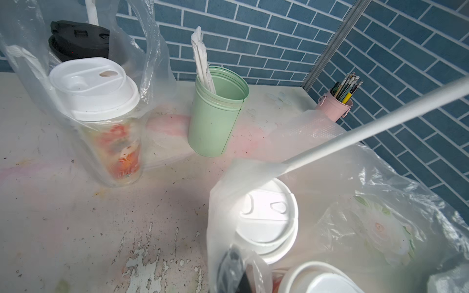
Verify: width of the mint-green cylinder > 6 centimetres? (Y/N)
Y
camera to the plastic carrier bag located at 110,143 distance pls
20.6 centimetres
